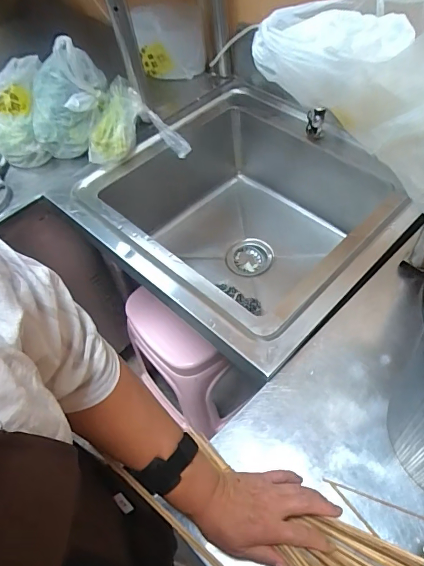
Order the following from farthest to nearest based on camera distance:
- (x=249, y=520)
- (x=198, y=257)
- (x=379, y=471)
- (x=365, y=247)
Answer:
(x=198, y=257) > (x=365, y=247) > (x=379, y=471) > (x=249, y=520)

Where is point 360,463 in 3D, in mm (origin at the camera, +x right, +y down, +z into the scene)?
(191, 231, 482)

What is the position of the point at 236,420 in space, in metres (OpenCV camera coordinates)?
(0.036, 0.188, 0.538)

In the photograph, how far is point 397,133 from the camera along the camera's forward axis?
360 millimetres

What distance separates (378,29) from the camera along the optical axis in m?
0.328

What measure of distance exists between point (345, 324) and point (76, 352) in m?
0.419

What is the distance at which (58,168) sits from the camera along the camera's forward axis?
91.8cm

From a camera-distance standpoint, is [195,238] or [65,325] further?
[195,238]

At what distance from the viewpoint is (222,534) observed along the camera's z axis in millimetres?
401

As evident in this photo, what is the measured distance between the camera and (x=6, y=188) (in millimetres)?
898

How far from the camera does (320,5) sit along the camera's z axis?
1.131 feet

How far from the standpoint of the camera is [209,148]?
3.590 feet

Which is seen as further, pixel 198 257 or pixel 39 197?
pixel 198 257

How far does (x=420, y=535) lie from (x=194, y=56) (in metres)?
1.085

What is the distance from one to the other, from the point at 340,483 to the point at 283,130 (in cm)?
75.8

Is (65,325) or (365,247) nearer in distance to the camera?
(65,325)

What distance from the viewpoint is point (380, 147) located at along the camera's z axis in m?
0.379

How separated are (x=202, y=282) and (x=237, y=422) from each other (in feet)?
0.816

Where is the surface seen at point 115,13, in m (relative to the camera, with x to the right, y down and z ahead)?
(-0.173, -0.495, 0.813)

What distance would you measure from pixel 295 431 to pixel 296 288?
24.0 cm

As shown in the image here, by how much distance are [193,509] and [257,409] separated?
0.171 meters

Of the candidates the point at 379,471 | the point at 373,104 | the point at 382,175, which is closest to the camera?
the point at 373,104

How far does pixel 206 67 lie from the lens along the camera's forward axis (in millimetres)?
1065
